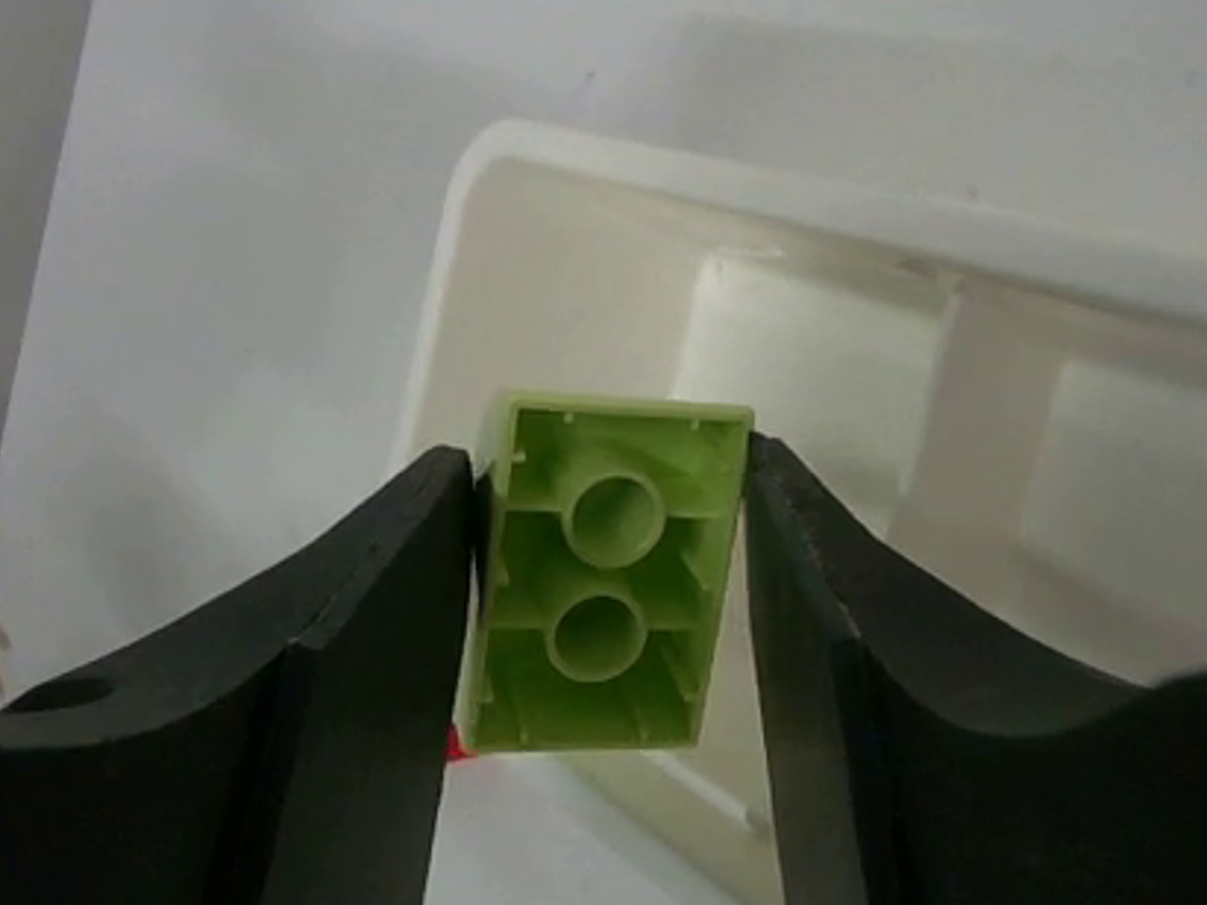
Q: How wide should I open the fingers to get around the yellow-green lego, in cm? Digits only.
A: 3.2
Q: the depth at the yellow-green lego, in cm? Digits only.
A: 15.0
